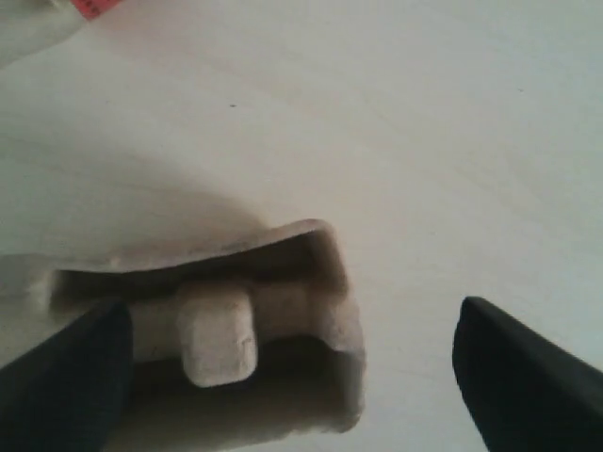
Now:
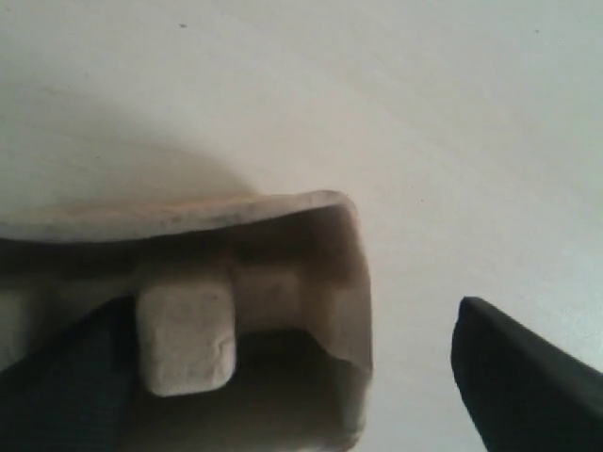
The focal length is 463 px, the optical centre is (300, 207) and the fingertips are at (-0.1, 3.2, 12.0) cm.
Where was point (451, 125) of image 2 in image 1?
[450, 168]
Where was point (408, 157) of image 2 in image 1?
[412, 196]
